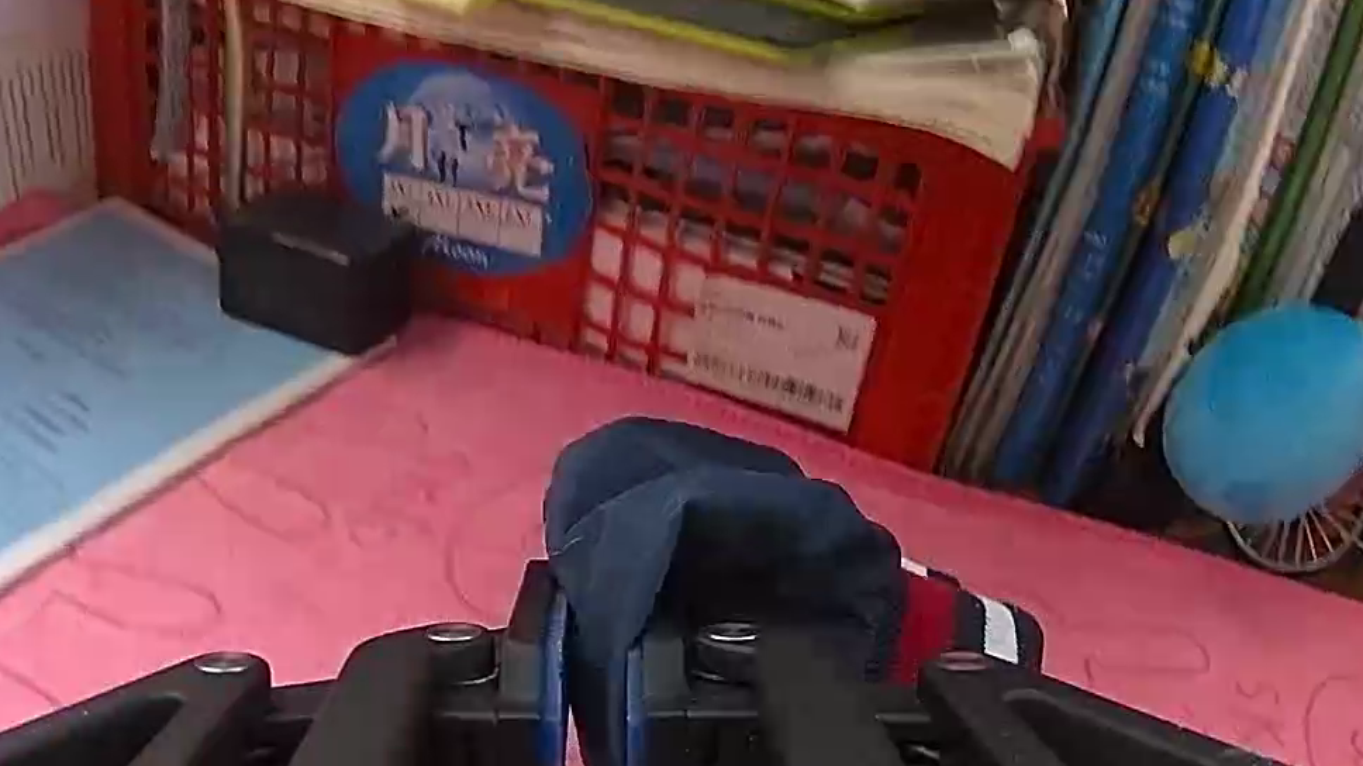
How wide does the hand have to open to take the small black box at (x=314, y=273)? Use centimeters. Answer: about 7.4 cm
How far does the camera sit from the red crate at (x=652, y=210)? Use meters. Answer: about 0.341 m
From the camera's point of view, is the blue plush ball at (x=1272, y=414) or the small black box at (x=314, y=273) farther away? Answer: the small black box
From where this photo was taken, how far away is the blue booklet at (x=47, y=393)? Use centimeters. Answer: about 30.5 cm
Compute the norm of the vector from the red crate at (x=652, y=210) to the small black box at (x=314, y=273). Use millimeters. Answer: about 115 mm
